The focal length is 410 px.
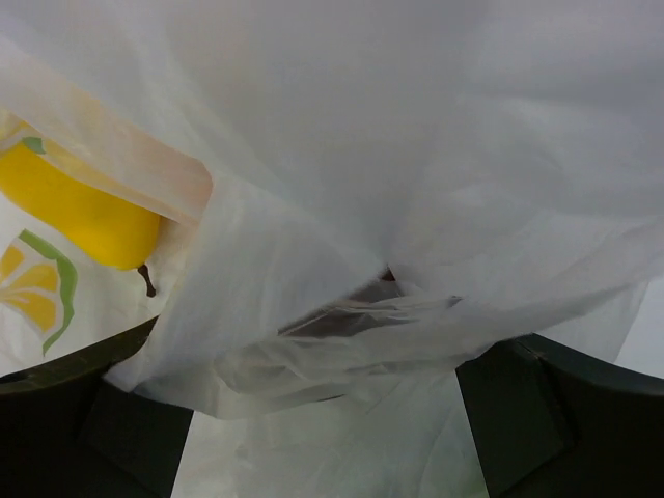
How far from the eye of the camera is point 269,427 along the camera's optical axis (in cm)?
20.5

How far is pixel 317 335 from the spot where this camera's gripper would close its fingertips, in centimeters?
2.0

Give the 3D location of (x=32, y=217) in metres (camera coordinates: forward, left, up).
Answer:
(0.213, 0.156, 0.016)

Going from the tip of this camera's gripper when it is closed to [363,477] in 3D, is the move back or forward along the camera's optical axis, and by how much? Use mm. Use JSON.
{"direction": "forward", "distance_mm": 43}

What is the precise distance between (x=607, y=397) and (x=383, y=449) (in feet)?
0.49

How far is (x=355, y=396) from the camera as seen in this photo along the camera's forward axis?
19.9 cm

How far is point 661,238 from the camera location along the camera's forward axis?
0.21 meters

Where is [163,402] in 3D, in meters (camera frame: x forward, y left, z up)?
(0.107, 0.044, -0.041)

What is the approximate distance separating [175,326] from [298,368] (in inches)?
2.73

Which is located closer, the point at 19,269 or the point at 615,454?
the point at 615,454

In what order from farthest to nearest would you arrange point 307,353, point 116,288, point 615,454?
point 116,288
point 307,353
point 615,454

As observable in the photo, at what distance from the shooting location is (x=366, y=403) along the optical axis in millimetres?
199

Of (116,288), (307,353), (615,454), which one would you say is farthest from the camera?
(116,288)

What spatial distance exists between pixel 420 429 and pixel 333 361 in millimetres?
62

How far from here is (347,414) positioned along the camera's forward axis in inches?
7.84

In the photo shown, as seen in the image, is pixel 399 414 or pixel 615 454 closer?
pixel 615 454

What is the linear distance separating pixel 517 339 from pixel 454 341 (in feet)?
0.13

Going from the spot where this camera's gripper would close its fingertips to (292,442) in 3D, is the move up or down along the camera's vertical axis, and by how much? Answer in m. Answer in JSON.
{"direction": "down", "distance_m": 0.076}

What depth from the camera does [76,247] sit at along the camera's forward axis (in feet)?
0.71

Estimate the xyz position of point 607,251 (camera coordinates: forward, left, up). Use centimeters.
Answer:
(20.6, -14.2, -0.2)

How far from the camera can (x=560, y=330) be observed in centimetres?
20.3

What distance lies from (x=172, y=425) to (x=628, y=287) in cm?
21.8

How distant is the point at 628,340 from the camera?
0.662 feet

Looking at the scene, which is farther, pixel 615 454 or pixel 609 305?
pixel 609 305

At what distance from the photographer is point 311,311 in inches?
6.12

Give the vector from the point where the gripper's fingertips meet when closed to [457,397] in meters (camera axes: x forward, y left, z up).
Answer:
(0.043, -0.061, -0.050)

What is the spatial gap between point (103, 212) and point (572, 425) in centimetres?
20.4
